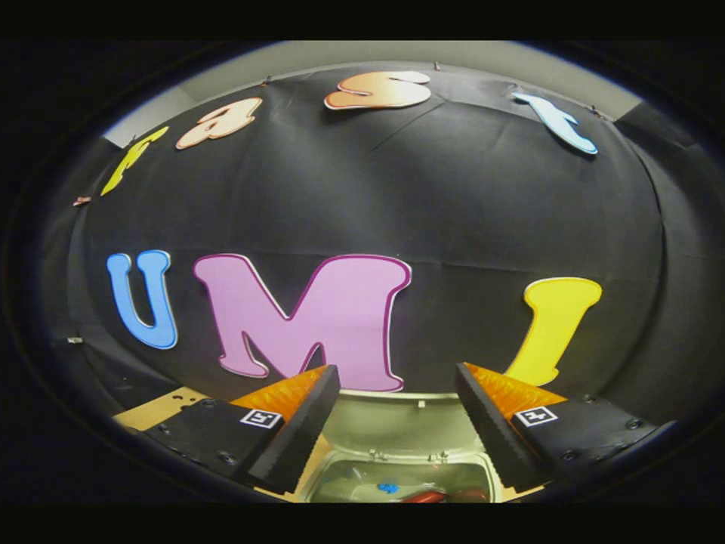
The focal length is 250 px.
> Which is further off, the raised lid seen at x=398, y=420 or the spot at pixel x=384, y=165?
the spot at pixel x=384, y=165
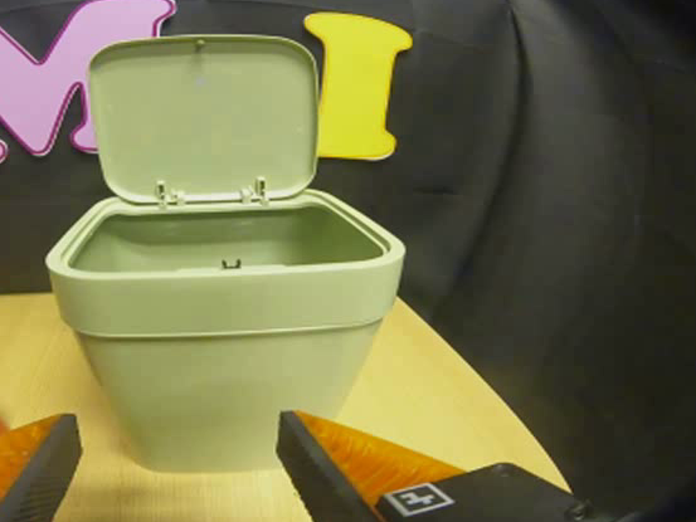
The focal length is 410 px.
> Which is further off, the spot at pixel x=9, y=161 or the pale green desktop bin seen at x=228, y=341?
the spot at pixel x=9, y=161
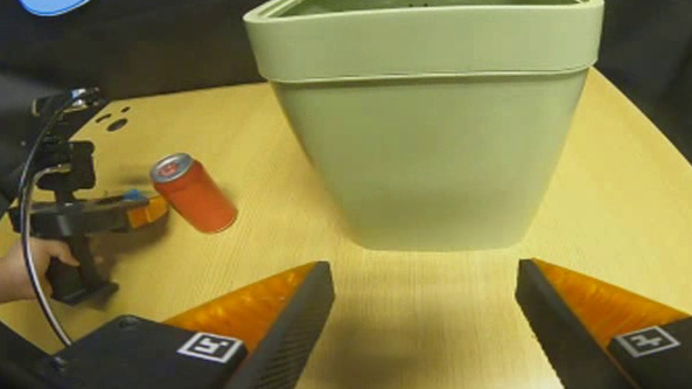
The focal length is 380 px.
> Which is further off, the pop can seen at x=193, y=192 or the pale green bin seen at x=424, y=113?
the pop can
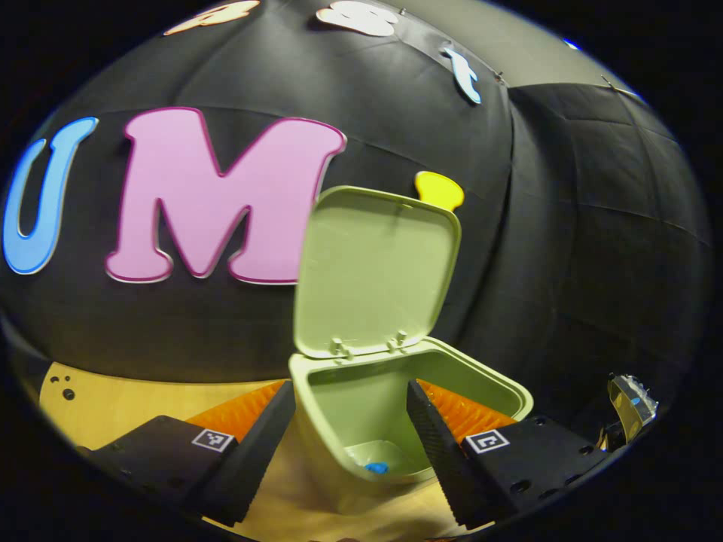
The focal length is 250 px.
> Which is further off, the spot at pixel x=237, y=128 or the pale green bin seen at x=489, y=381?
the spot at pixel x=237, y=128
